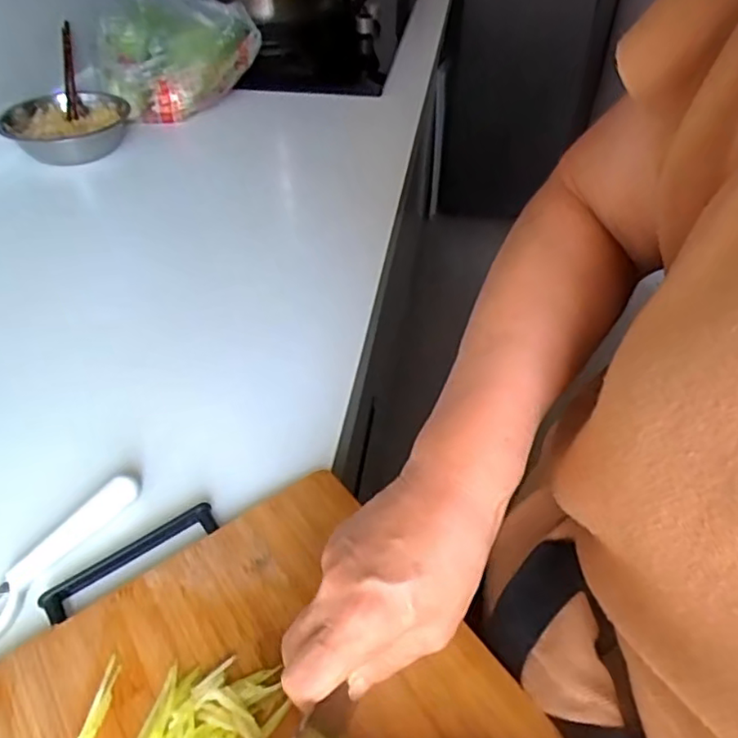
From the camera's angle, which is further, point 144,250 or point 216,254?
point 216,254

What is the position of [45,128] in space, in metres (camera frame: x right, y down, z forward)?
(-0.460, -0.342, 0.831)

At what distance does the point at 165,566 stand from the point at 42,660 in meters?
0.08

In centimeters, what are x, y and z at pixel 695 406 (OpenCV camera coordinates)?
(10.5, 1.2, 19.5)

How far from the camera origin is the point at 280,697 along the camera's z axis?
338 millimetres

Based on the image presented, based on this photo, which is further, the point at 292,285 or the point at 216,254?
the point at 292,285

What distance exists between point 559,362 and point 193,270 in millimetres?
1008

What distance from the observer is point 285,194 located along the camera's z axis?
1.18 m

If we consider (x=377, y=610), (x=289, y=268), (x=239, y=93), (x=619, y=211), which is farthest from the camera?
(x=289, y=268)

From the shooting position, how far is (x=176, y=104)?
0.92 m

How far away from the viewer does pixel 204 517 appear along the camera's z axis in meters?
0.43

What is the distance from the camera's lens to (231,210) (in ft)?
3.71

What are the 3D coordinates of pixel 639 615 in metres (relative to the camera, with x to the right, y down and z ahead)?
(0.102, 0.093, 0.231)

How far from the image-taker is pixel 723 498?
7.36 inches

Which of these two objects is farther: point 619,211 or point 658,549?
point 619,211

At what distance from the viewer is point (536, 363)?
29.5cm

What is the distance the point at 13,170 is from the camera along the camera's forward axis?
81.8 centimetres

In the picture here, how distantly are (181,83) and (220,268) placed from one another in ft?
1.32

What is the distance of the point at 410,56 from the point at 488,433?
1.15 m

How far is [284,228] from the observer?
1.24 m

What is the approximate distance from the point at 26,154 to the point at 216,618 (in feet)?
2.37

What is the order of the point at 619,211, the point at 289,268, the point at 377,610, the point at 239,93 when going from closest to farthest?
the point at 377,610, the point at 619,211, the point at 239,93, the point at 289,268

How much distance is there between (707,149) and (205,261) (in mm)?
1078
